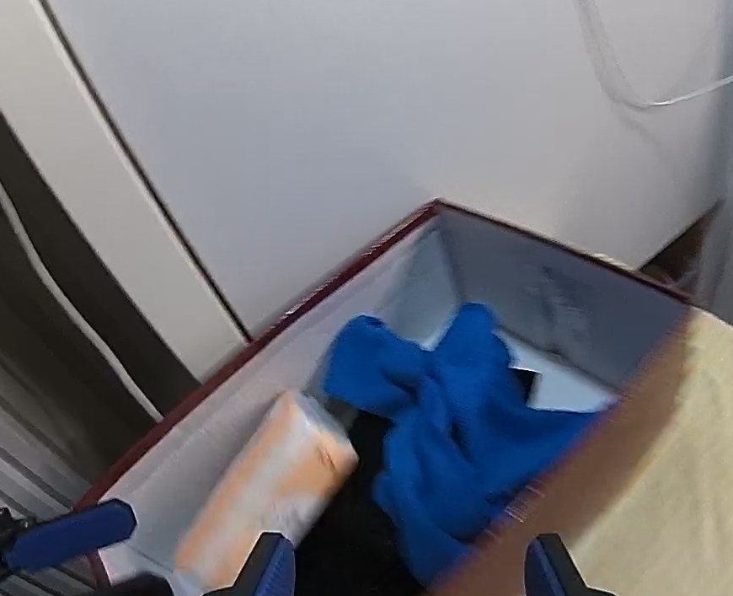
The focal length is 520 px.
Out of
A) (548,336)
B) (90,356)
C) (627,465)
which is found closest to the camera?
(627,465)

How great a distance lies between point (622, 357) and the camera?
0.272 m

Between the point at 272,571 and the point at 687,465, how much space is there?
25.8 cm

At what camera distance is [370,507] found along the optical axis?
23.3cm

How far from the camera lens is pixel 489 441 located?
243 millimetres

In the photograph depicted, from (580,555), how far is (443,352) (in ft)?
0.433

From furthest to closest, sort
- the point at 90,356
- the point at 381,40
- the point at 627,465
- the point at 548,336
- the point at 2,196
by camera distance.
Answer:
the point at 90,356 → the point at 548,336 → the point at 381,40 → the point at 627,465 → the point at 2,196

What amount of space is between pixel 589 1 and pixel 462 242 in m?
0.224

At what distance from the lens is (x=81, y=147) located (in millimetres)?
214

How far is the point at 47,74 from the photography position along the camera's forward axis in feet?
0.633

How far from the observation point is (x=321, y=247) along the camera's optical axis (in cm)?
31.4

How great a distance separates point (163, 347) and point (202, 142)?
0.371 ft

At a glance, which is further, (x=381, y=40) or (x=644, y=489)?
(x=381, y=40)

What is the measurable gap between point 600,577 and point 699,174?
50.3 cm

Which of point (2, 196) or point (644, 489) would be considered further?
point (644, 489)

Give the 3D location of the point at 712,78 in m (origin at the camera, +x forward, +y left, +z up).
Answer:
(0.448, -0.366, 0.267)

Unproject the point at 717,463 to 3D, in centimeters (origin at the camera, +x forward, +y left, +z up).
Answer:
(23.8, -20.2, -8.5)

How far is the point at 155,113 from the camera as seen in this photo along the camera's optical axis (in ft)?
0.760

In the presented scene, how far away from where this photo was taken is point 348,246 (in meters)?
0.324

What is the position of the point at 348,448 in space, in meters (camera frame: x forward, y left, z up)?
(0.243, 0.009, -0.072)

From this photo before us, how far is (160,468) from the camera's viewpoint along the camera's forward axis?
0.275m

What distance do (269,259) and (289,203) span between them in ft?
0.112

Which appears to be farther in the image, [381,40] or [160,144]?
[381,40]
